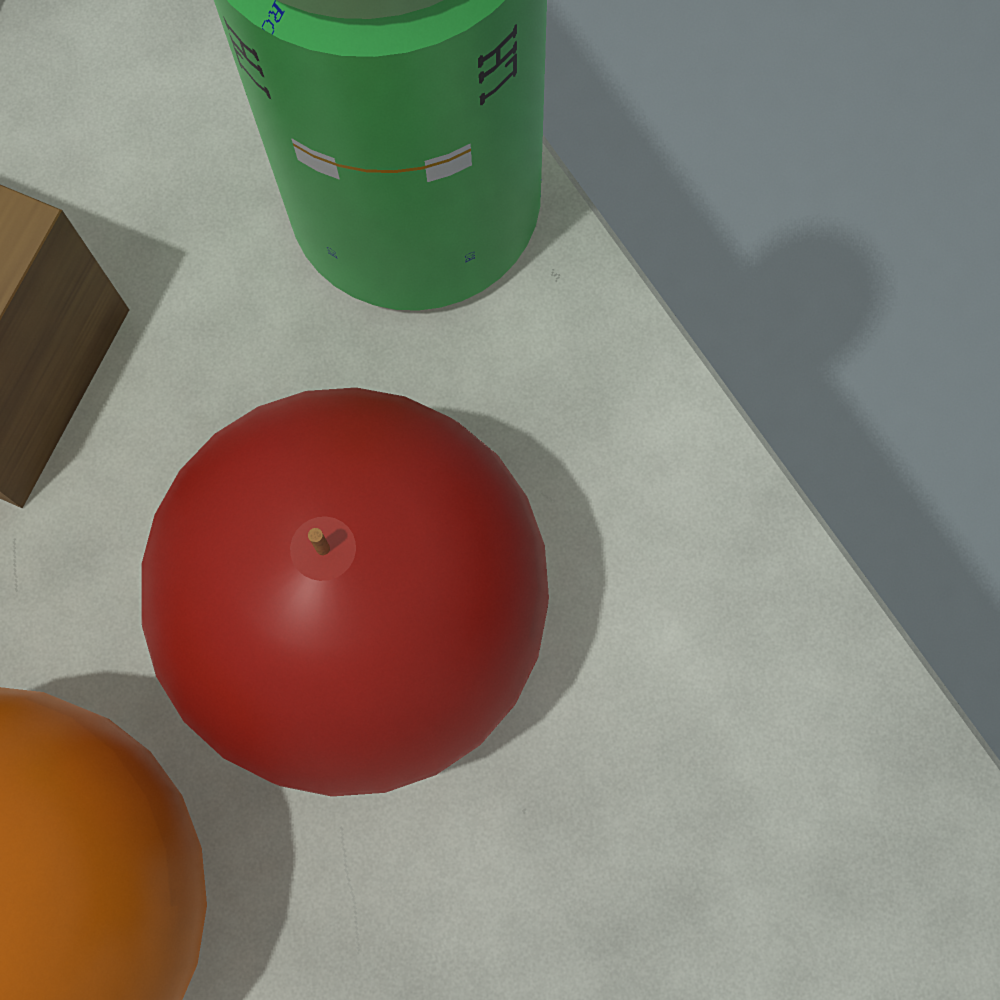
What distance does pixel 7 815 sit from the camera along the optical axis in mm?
248

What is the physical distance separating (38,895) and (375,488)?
0.09 meters

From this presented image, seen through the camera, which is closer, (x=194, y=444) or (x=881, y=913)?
(x=881, y=913)

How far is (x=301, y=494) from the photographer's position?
261 millimetres

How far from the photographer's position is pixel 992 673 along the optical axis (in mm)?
951

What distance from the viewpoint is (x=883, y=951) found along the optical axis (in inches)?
12.21

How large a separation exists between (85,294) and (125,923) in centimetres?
14.2

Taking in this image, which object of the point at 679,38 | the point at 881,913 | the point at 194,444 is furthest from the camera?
the point at 679,38

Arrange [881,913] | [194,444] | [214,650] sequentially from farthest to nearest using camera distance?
[194,444]
[881,913]
[214,650]

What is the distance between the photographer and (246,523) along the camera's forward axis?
0.26 metres

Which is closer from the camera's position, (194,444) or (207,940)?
(207,940)

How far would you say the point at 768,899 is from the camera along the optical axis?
313 mm

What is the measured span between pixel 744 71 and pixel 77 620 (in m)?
0.86

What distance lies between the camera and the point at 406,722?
26.2 centimetres

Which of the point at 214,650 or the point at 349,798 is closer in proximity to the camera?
the point at 214,650

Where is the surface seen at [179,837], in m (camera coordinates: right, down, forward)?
(-0.060, 0.063, 0.272)

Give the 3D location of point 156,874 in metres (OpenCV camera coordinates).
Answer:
(-0.062, 0.068, 0.261)

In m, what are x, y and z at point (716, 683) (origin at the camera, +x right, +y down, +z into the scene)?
(0.049, 0.041, 0.325)

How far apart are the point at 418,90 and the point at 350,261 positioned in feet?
0.25

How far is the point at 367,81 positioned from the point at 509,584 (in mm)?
93

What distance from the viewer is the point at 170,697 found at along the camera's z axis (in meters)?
0.28

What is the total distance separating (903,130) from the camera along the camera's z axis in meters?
1.05

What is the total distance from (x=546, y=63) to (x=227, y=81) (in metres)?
0.74
